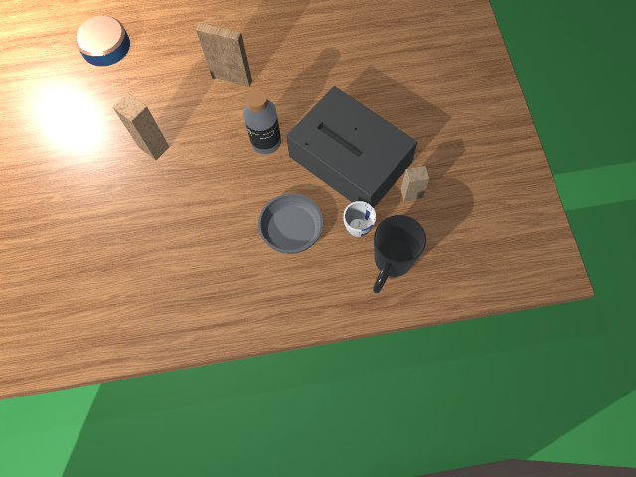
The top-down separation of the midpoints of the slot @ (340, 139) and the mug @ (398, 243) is 182 millimetres.
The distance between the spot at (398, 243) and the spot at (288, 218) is 170 millimetres.
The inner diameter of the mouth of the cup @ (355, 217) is 42 millimetres.
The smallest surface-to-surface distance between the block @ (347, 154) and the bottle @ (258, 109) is 23 millimetres.
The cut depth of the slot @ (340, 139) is 14 millimetres.
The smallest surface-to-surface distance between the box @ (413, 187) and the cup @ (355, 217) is 60 millimetres.
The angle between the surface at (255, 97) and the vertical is 90°.
